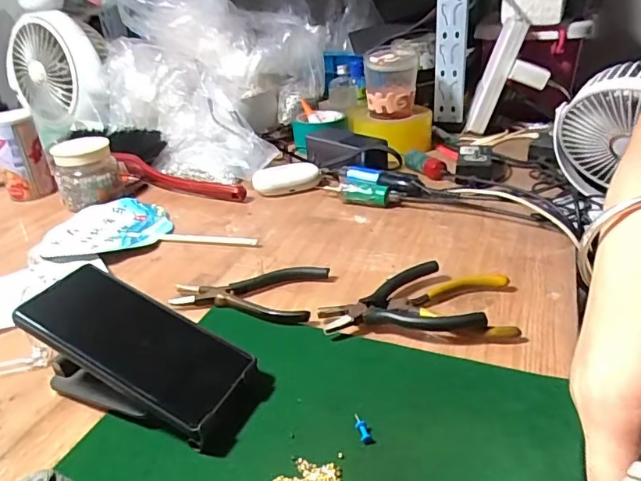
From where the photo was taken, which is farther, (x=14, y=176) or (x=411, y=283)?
(x=14, y=176)

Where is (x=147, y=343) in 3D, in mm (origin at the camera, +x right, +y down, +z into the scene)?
(-123, 73, 358)

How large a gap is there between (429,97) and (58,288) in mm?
669

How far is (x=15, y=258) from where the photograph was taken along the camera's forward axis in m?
0.608

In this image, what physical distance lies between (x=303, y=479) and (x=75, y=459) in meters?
0.153

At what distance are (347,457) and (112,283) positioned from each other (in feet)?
0.728

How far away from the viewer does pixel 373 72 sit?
2.444 ft

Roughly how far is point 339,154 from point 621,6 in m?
0.660

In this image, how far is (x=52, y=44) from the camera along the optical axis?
0.934 metres

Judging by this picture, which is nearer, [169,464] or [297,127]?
[169,464]

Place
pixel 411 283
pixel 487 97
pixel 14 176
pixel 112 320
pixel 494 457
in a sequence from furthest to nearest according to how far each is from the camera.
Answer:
pixel 487 97 → pixel 14 176 → pixel 411 283 → pixel 112 320 → pixel 494 457

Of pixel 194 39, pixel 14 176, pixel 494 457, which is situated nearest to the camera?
pixel 494 457

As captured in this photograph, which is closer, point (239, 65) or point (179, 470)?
point (179, 470)

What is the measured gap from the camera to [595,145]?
54.6 cm

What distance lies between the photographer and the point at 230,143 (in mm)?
764

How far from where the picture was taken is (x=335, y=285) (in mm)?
492

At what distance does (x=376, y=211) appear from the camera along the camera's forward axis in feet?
2.050

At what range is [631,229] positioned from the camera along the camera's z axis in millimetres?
195

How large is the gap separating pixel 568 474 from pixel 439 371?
0.347 feet

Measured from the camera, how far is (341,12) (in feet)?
3.035

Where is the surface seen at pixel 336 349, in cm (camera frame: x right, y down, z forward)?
(1.3, 8.8, 41.0)

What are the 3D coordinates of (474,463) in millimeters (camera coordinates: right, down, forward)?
(92, 134, 307)

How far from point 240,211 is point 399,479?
422 millimetres
